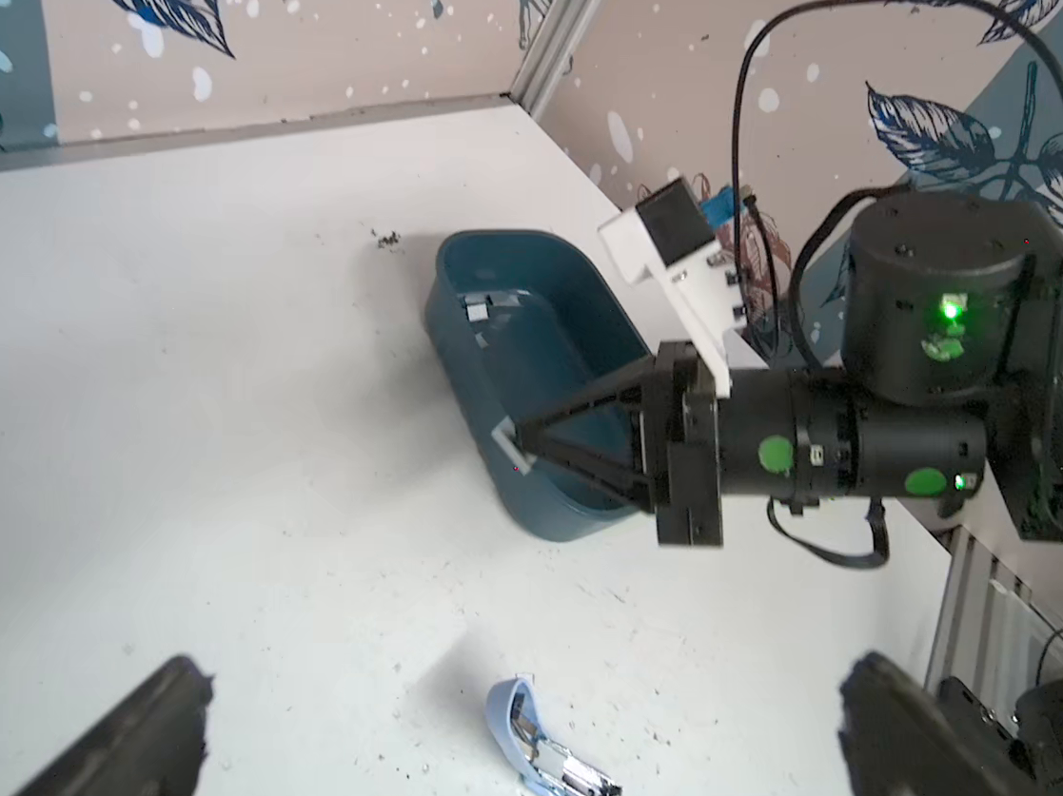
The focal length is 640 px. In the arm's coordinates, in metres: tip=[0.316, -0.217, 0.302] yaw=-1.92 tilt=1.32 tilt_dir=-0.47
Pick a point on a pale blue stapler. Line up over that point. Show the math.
Pale blue stapler: pixel (553, 757)
Where the gripper would land: below the picture
Error right in the picture ≈ 0.145 m
Error up in the picture ≈ 0.072 m
Picture right, in the arm's axes = (cos(yaw), sin(yaw)) = (cos(-1.92), sin(-1.92)) = (-0.342, -0.940)
Picture up, in the arm's axes = (-sin(yaw), cos(yaw)) = (0.940, -0.342)
Move = error right * picture right + error up * picture up = 0.145 * (-0.342, -0.940) + 0.072 * (0.940, -0.342) = (0.018, -0.161) m
Target = tip + move = (0.316, -0.217) + (0.018, -0.161) = (0.334, -0.378) m
Distance to move = sqrt(0.018^2 + (-0.161)^2) = 0.162 m
Lined up already (within 0.02 m)? 0.162 >= 0.02, so no
